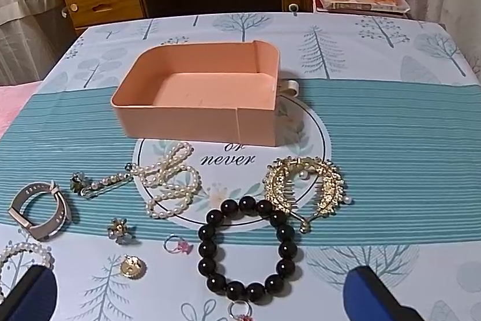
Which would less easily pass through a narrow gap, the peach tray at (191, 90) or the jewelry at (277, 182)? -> the peach tray
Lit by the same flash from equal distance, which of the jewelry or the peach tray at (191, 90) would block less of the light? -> the jewelry
